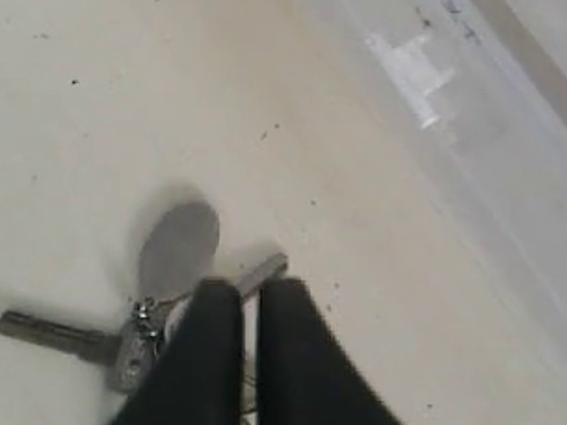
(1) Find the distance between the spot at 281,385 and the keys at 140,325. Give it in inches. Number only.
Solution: 9.6
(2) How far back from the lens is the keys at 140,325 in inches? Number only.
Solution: 12.9
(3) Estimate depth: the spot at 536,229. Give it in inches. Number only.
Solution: 13.6
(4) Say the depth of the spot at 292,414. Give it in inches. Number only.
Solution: 3.4
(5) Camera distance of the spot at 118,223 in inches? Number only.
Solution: 13.3
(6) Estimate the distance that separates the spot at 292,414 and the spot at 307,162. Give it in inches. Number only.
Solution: 10.6
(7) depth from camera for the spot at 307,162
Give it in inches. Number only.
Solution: 13.9
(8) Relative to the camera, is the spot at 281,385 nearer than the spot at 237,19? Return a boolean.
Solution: true
